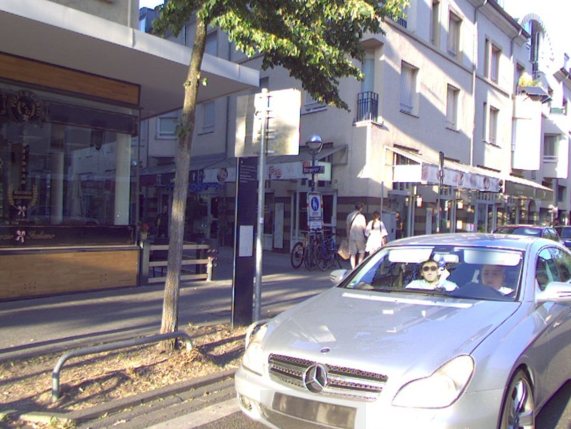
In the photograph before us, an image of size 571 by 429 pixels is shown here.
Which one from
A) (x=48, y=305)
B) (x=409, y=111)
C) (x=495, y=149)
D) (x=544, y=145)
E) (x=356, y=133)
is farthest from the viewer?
(x=544, y=145)

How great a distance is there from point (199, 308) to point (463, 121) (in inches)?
696

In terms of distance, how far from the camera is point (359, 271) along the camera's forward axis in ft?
16.6

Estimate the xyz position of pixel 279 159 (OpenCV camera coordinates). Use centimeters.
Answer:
(-26, -199, 2159)

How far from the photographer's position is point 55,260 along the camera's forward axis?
895cm

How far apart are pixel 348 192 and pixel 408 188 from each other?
2922mm

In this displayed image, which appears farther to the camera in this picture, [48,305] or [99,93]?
[99,93]

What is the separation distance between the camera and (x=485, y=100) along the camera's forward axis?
25560mm

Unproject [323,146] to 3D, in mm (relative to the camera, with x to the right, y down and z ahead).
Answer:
(1217, -2165, 19086)

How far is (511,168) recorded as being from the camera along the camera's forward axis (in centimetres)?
2871

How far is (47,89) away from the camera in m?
8.75

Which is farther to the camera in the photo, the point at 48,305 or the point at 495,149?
the point at 495,149

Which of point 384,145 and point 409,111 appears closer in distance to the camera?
point 384,145

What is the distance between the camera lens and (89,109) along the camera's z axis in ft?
31.0

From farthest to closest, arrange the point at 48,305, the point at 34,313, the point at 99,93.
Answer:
the point at 99,93 → the point at 48,305 → the point at 34,313

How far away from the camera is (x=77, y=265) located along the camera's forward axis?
9.28 m

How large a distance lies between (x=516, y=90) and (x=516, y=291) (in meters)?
27.1

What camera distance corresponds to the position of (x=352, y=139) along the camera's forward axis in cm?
1821

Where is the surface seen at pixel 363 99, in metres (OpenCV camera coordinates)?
(2.43, -3.49, 18.31)

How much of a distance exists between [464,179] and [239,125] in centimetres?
1456

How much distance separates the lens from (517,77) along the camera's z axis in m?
29.4

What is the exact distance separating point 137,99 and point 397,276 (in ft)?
26.8

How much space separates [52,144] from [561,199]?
33.6m
